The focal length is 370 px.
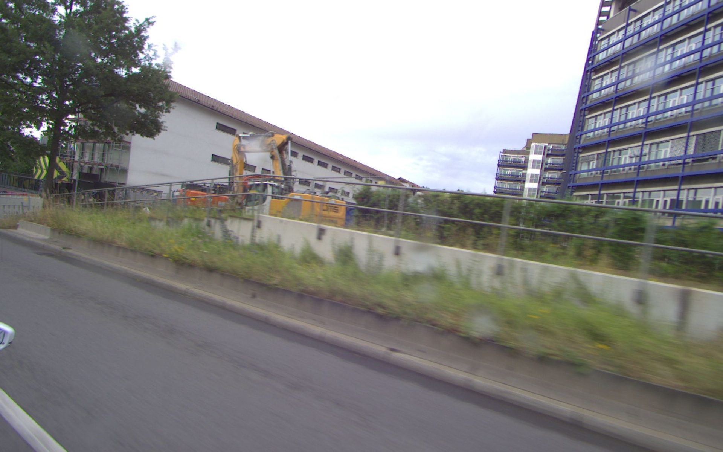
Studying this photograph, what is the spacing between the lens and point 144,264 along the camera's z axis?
28.3ft

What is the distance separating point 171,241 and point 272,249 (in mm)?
2114

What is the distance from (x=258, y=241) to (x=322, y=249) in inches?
80.6

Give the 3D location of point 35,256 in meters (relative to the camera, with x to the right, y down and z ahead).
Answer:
(-7.92, 0.47, 9.00)

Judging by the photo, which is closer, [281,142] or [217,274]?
[217,274]

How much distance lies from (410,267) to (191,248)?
4.90 metres

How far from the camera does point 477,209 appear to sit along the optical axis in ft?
38.2

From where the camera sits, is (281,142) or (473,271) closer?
(473,271)

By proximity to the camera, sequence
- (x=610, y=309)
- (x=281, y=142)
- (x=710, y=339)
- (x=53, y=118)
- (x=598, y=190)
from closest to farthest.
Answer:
1. (x=710, y=339)
2. (x=610, y=309)
3. (x=53, y=118)
4. (x=281, y=142)
5. (x=598, y=190)

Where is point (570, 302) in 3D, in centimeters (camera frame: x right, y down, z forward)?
(285, 88, 512)

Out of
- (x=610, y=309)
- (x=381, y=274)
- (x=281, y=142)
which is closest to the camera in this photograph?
(x=610, y=309)

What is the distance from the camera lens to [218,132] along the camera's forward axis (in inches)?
1565

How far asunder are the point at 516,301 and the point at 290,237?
5.38m

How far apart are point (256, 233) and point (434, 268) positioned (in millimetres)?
4927

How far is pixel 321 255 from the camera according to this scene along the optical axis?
8445 millimetres

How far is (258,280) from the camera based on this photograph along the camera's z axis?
6583mm

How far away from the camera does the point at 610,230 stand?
9.97 m

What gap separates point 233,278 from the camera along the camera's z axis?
23.1 feet

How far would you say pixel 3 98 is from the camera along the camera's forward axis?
14483 mm

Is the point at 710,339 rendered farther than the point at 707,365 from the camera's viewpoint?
Yes

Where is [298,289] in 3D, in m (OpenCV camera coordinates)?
(-1.09, 0.87, 6.32)

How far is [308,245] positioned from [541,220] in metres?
6.93

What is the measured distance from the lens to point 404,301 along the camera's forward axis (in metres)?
5.71
